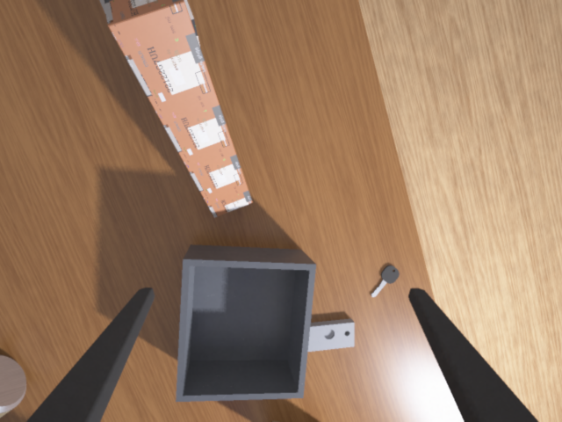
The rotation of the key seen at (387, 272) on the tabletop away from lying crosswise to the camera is 50°.
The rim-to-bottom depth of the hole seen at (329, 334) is 0.4cm.
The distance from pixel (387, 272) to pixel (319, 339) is 12.9cm.
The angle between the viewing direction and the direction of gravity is 12°.
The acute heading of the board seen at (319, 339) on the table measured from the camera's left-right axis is 2°.
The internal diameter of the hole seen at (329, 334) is 1.5cm.
